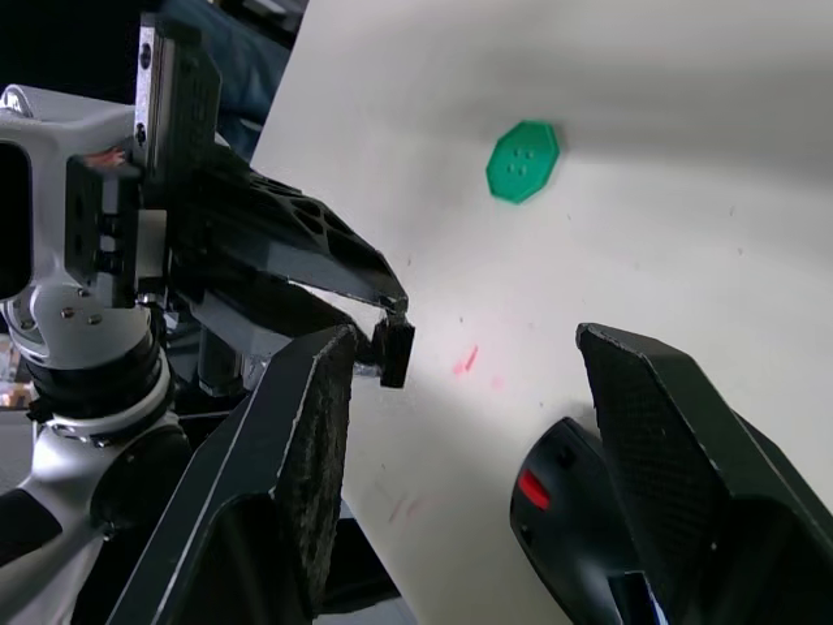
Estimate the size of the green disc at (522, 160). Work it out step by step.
True size ≈ 4.3 cm
Edges: (507, 200), (538, 121)
Size in pixels = √((538 - 507)² + (200 - 121)²) = 85 px
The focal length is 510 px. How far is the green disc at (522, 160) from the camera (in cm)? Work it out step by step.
Depth = focal length × true size / size in pixels = 510 × 4.3 / 85 = 25.8 cm
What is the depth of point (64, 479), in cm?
29.5
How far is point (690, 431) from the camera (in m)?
0.06
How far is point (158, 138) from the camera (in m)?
0.13
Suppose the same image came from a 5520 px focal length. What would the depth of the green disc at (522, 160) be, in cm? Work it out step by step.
Depth = focal length × true size / size in pixels = 5520 × 4.3 / 85 = 279.2 cm
